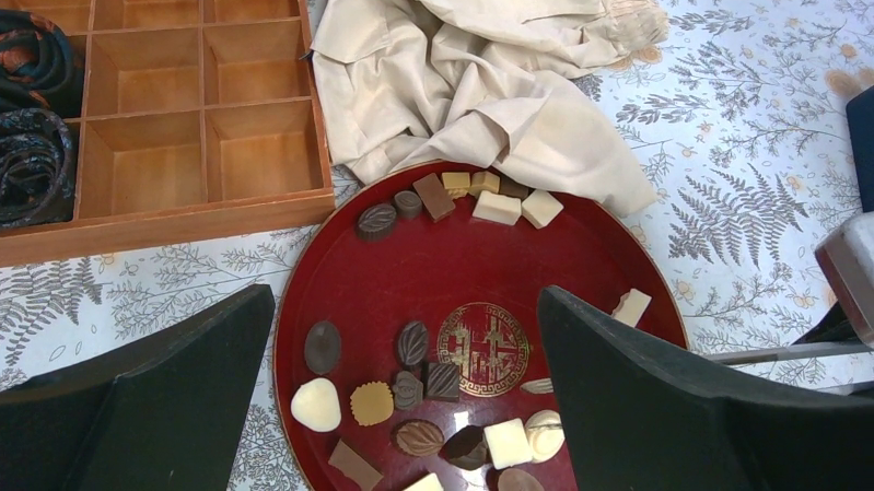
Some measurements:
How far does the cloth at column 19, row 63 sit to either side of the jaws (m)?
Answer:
left 0.277 m
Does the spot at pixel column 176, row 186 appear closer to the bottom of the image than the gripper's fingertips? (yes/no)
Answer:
no
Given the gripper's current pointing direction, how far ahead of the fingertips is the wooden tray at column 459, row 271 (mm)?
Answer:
135 mm
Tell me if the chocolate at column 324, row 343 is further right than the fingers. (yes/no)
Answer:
no
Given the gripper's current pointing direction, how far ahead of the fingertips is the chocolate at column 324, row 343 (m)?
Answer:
0.068 m
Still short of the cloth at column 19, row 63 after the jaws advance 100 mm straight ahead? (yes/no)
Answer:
yes
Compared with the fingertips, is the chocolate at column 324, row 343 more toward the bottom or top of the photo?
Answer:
bottom
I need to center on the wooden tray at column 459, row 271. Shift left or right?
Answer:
right
